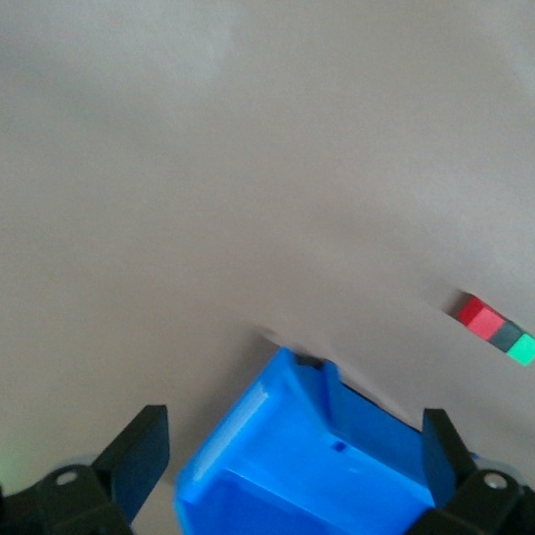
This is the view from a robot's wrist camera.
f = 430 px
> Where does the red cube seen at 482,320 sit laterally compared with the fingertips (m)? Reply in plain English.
0.198 metres to the right.
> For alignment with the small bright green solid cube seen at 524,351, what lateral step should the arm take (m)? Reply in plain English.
Close to 0.254 metres to the right.
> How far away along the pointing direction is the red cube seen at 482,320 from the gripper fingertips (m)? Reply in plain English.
0.346 metres from the fingertips.
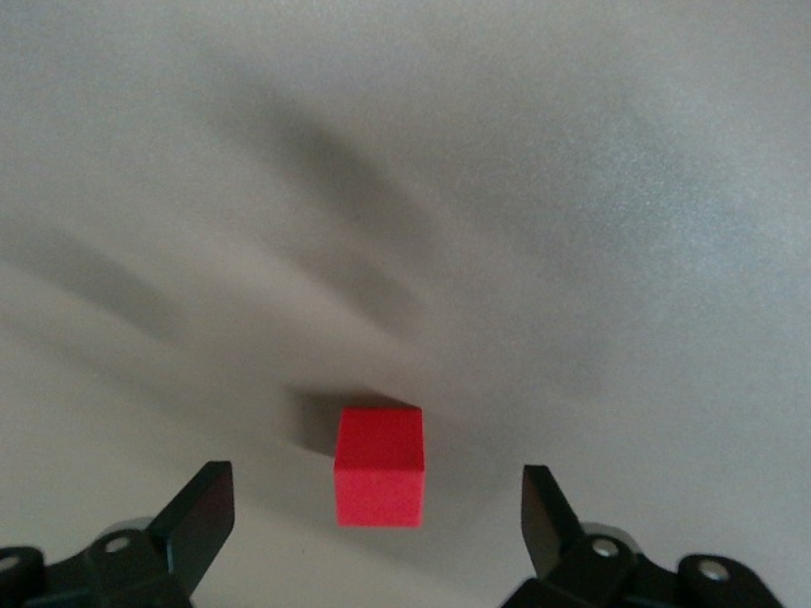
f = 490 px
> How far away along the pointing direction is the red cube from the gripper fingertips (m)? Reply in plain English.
0.025 metres from the fingertips.
